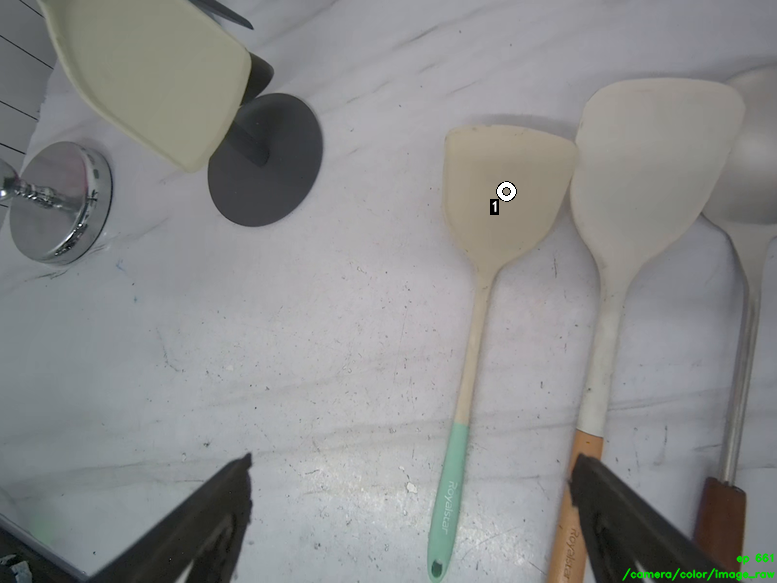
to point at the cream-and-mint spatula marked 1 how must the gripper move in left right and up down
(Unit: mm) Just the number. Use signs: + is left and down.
(-72, -40)

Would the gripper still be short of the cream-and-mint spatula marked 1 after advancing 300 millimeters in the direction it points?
no

